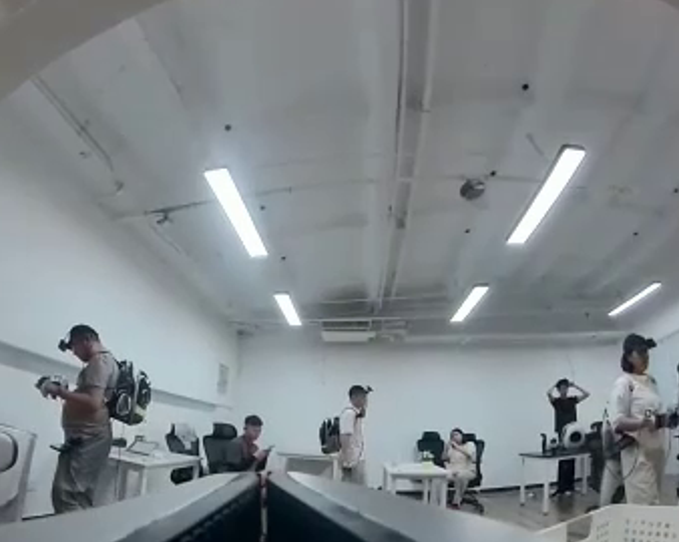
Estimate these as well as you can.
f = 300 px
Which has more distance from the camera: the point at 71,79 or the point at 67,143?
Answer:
In this photo, of the point at 67,143 and the point at 71,79, the more distant one is the point at 67,143.
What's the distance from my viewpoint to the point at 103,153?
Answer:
The point at 103,153 lies at roughly 2.04 m from the camera.
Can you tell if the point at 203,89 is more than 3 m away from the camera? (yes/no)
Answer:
No
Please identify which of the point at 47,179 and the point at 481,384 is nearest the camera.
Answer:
In the comparison between the point at 47,179 and the point at 481,384, the closer to the camera is the point at 47,179.
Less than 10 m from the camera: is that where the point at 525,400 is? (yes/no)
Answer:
Yes
